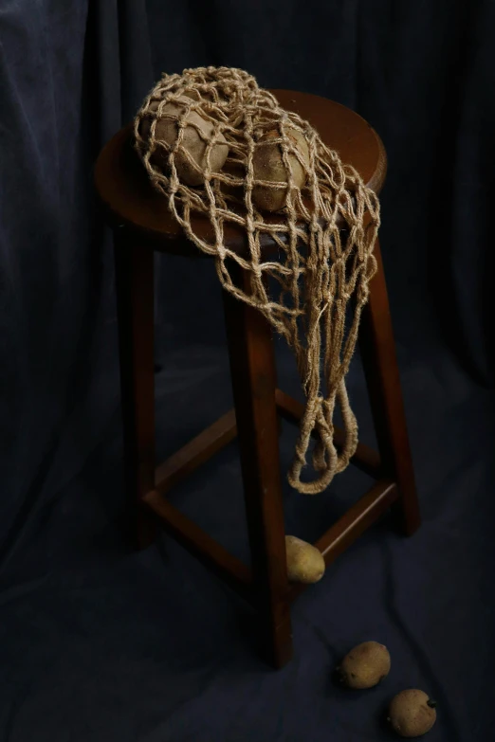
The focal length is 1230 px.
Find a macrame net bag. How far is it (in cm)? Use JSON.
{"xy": [297, 230], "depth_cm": 112.2}
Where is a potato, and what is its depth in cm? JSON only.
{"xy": [188, 142], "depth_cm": 113.3}
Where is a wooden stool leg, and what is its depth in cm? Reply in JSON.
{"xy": [261, 466], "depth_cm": 124.5}
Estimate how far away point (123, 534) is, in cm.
157.0
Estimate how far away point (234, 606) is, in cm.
146.8
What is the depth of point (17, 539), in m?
1.55
